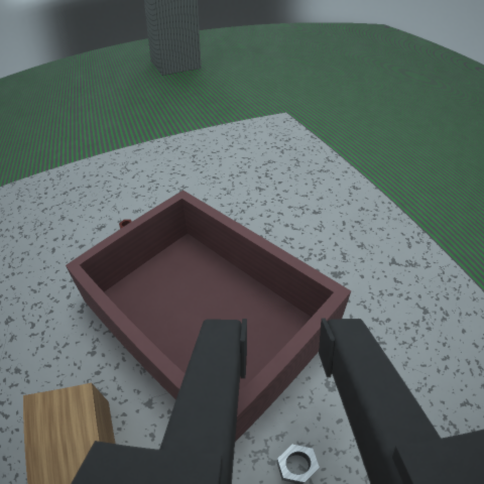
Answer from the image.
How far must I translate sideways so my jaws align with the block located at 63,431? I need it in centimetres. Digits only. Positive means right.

-9.2

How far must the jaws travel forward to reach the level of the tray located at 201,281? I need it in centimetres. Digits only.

8.8

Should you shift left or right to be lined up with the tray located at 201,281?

left

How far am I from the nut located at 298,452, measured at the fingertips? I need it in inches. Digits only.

2.4

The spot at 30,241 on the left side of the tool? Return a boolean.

True

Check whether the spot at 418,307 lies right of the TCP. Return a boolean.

True

